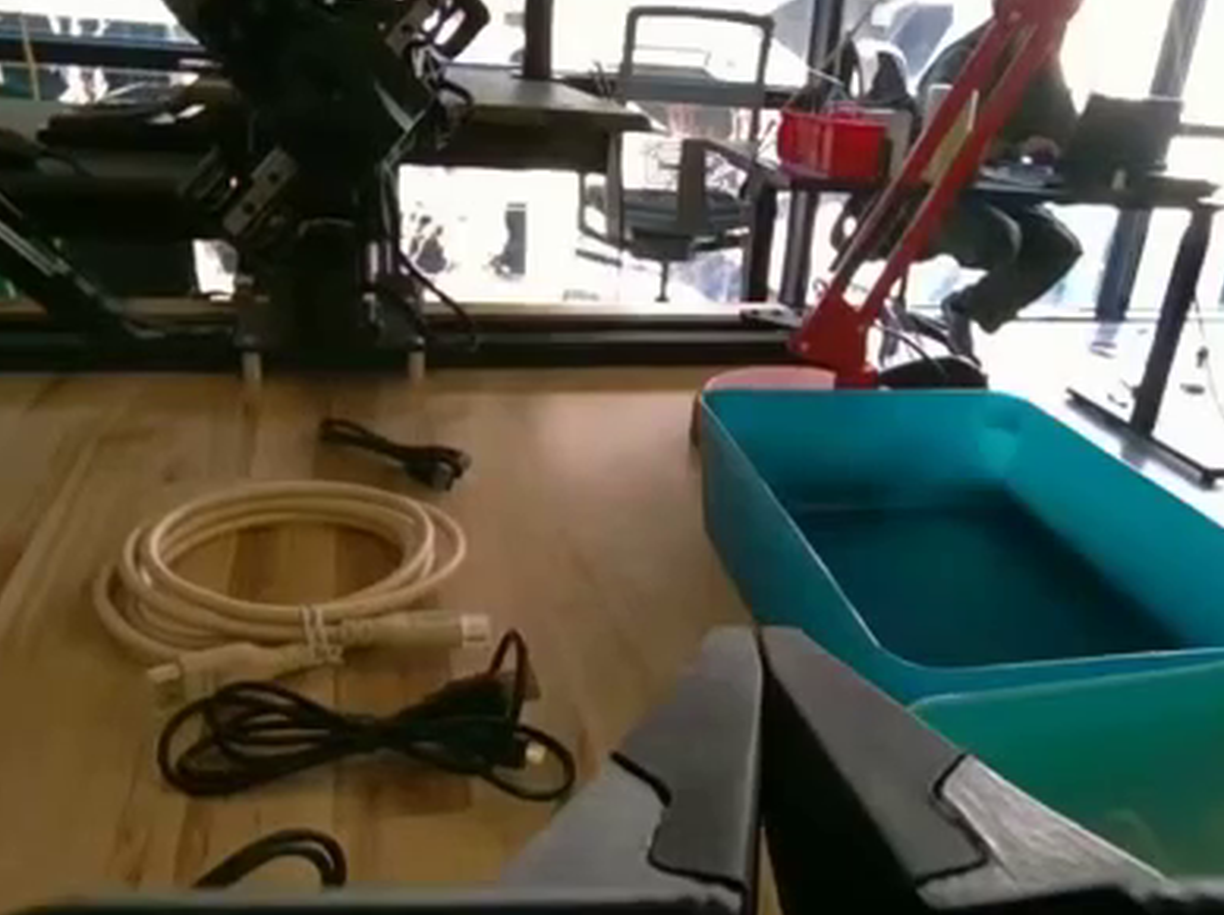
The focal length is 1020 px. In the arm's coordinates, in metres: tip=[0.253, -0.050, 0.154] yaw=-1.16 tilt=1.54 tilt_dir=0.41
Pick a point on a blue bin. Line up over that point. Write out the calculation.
Blue bin: pixel (942, 536)
Spot straight below the gripper: below the image
Gap right in the image: about 0.140 m
Gap up in the image: about 0.395 m
Image right, in the arm's axes = (cos(yaw), sin(yaw)) = (cos(-1.16), sin(-1.16)) = (0.399, -0.917)
Image up, in the arm's axes = (-sin(yaw), cos(yaw)) = (0.917, 0.399)
Move = gap right * image right + gap up * image up = 0.140 * (0.399, -0.917) + 0.395 * (0.917, 0.399) = (0.418, 0.029) m
Goal = tip + move = (0.253, -0.050) + (0.418, 0.029) = (0.671, -0.021) m
Length of the move = sqrt(0.418^2 + 0.029^2) = 0.419 m
Lined up to begin with (within 0.02 m)? 0.419 >= 0.02, so no
